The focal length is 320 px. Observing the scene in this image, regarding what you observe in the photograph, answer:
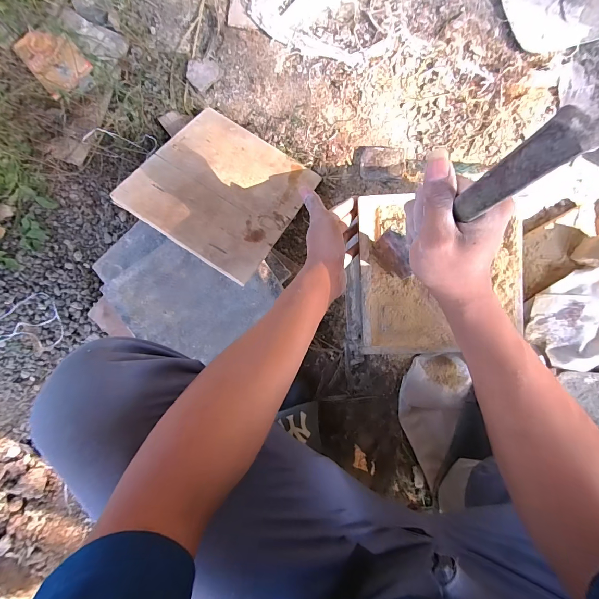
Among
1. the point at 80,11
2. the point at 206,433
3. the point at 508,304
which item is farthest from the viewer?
the point at 80,11

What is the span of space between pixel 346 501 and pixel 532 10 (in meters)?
0.828

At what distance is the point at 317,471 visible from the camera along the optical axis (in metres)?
0.379

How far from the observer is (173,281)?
0.517 metres

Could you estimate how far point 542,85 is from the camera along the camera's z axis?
54.8 cm

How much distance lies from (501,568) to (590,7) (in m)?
0.854

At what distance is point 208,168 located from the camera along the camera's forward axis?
0.511 m

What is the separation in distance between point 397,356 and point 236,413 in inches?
16.36

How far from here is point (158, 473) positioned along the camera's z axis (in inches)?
8.73

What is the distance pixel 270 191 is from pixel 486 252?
371 millimetres

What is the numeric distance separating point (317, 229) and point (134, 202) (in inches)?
11.35

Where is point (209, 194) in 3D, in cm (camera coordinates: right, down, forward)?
(-14.5, -16.9, 49.8)

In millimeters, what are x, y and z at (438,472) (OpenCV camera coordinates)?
(251, 312, 606)

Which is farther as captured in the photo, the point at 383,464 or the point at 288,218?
the point at 383,464

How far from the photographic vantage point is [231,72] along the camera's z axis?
558 mm

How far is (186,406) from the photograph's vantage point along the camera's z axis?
0.256 m

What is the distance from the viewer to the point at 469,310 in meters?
0.274

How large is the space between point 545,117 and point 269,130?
494 mm

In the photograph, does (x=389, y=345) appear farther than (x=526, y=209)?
No

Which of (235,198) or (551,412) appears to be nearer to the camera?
(551,412)

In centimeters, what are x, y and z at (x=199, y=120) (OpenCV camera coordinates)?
(-17.7, -31.6, 54.2)

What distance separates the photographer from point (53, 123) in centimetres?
52.5

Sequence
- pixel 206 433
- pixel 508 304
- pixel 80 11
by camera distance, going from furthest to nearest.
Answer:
pixel 80 11 → pixel 508 304 → pixel 206 433
